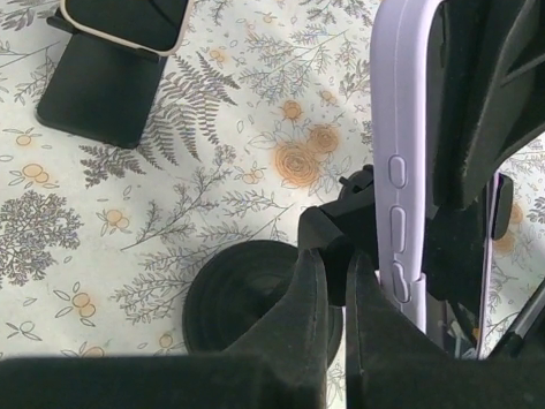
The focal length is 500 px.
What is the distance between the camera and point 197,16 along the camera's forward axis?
1.525ft

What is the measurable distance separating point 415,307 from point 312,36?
0.434m

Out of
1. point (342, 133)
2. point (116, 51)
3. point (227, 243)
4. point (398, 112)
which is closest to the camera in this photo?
point (398, 112)

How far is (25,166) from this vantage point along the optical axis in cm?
35.9

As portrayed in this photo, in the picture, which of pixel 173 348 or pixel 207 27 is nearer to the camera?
pixel 173 348

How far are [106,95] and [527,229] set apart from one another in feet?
1.371

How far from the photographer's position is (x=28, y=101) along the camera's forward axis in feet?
1.243

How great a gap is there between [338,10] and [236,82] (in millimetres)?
170

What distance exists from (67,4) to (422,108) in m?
0.302

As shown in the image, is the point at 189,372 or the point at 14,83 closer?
the point at 189,372

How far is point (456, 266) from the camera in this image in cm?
16.4

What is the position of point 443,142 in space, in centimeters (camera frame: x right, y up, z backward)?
(4.3, 1.6, -11.9)

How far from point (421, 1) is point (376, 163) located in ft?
0.112

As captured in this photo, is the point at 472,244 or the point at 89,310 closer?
the point at 472,244

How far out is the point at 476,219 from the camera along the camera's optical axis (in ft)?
0.519

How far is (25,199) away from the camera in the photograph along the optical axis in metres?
0.350

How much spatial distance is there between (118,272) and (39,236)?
2.08 inches

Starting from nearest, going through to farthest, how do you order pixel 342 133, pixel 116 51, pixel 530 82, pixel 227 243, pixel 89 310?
pixel 530 82 < pixel 89 310 < pixel 227 243 < pixel 116 51 < pixel 342 133

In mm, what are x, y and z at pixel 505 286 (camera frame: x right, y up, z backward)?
(224, -79, -449)

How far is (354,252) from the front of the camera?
0.142m

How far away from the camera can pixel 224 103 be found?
1.422 feet

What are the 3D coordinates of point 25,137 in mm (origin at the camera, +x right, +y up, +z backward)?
(-167, 46, -368)

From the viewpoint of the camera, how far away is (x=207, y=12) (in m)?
0.471
